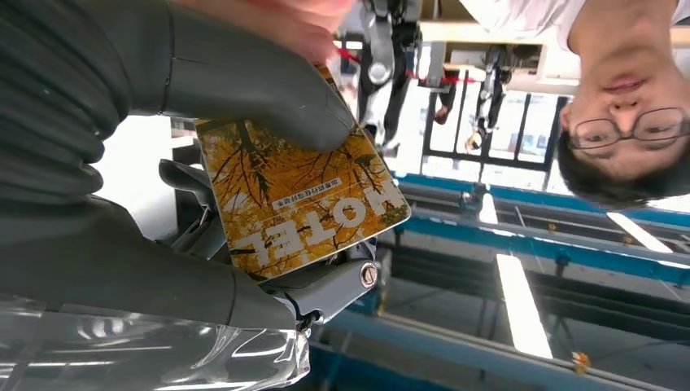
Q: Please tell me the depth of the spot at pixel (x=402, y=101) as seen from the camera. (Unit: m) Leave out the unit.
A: 1.74
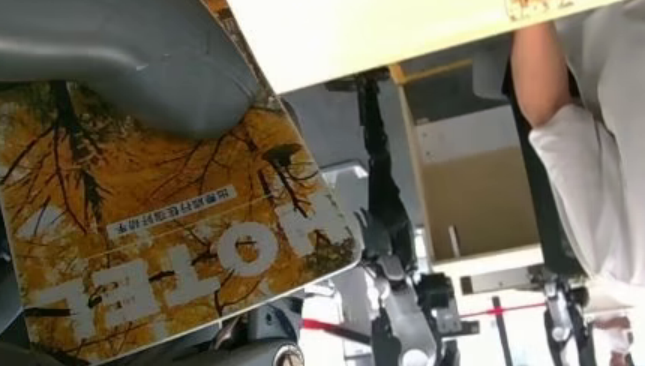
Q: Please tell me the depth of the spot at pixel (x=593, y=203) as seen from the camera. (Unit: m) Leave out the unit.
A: 0.94
